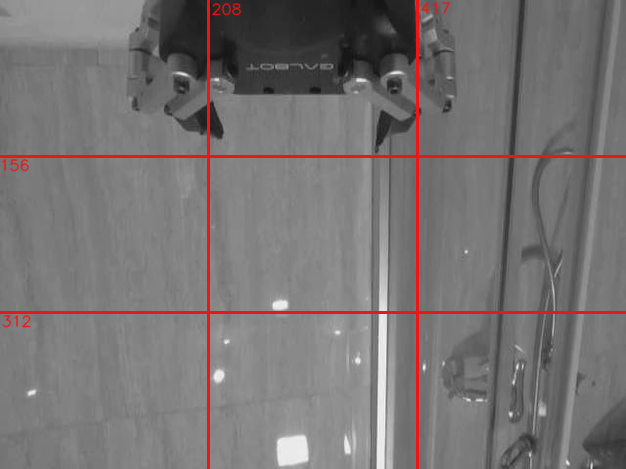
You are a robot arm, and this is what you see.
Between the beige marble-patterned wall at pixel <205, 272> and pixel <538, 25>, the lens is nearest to pixel <538, 25>.
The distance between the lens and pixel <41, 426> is 733 mm.
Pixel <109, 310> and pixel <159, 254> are 152 mm apart.
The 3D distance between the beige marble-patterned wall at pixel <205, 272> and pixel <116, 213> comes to 210 mm.
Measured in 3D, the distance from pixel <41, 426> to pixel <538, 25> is 1089 mm.
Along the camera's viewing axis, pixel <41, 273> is 683 mm out.
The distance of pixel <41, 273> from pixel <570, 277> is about 918 mm.
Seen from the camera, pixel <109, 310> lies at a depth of 715 mm.
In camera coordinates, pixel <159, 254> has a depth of 709 mm.
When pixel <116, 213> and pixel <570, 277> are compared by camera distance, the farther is pixel <116, 213>.
